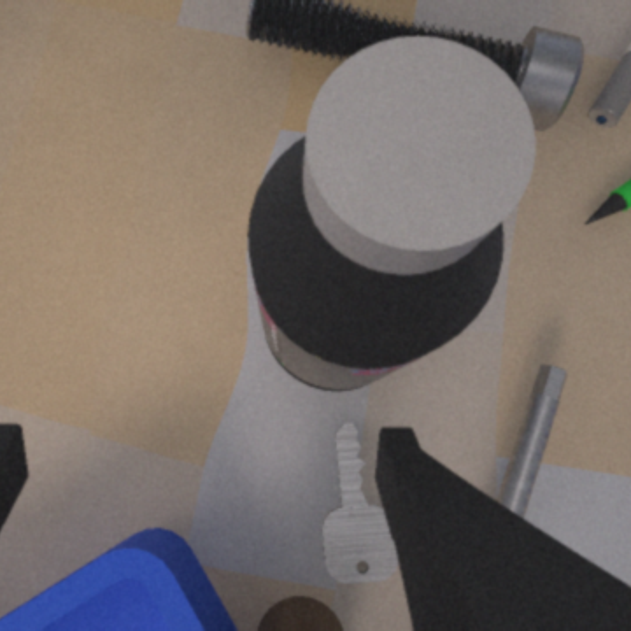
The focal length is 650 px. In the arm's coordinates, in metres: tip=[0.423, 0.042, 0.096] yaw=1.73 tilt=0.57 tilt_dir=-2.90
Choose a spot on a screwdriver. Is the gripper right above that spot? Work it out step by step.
Screwdriver: at (531, 439)
Going straight down, the gripper lands at: (230, 443)
Error right in the image ≈ 0.094 m
Error up in the image ≈ 0.003 m
Image right, in the arm's axes = (cos(yaw), sin(yaw)) = (cos(1.73), sin(1.73)) = (-0.159, 0.987)
Image up, in the arm's axes = (-sin(yaw), cos(yaw)) = (-0.987, -0.159)
Move = error right × image right + error up × image up = 0.094 × (-0.159, 0.987) + 0.003 × (-0.987, -0.159) = (-0.018, 0.092) m
Goal = tip + move = (0.423, 0.042) + (-0.018, 0.092) = (0.405, 0.134) m
Distance to move = √((-0.018)² + 0.092²) = 0.094 m
Lined up (within 0.02 m)? 0.094 ≥ 0.02, so no
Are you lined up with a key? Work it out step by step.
Key: at (356, 523)
Going straight down, the gripper lands at: (230, 443)
Error right in the image ≈ 0.042 m
Error up in the image ≈ -0.025 m
Image right, in the arm's axes = (cos(yaw), sin(yaw)) = (cos(1.73), sin(1.73)) = (-0.159, 0.987)
Image up, in the arm's axes = (-sin(yaw), cos(yaw)) = (-0.987, -0.159)
Move = error right × image right + error up × image up = 0.042 × (-0.159, 0.987) + (-0.025) × (-0.987, -0.159) = (0.018, 0.045) m
Goal = tip + move = (0.423, 0.042) + (0.018, 0.045) = (0.441, 0.087) m
Distance to move = √(0.018² + 0.045²) = 0.048 m
Lined up (within 0.02 m)? 0.048 ≥ 0.02, so no
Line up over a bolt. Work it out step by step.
Bolt: at (347, 34)
Going straight down, the gripper lands at: (230, 443)
Error right in the image ≈ 0.039 m
Error up in the image ≈ 0.136 m
Image right, in the arm's axes = (cos(yaw), sin(yaw)) = (cos(1.73), sin(1.73)) = (-0.159, 0.987)
Image up, in the arm's axes = (-sin(yaw), cos(yaw)) = (-0.987, -0.159)
Move = error right × image right + error up × image up = 0.039 × (-0.159, 0.987) + 0.136 × (-0.987, -0.159) = (-0.140, 0.017) m
Goal = tip + move = (0.423, 0.042) + (-0.140, 0.017) = (0.283, 0.059) m
Distance to move = √((-0.140)² + 0.017²) = 0.141 m
Lined up already (within 0.02 m)? 0.141 ≥ 0.02, so no
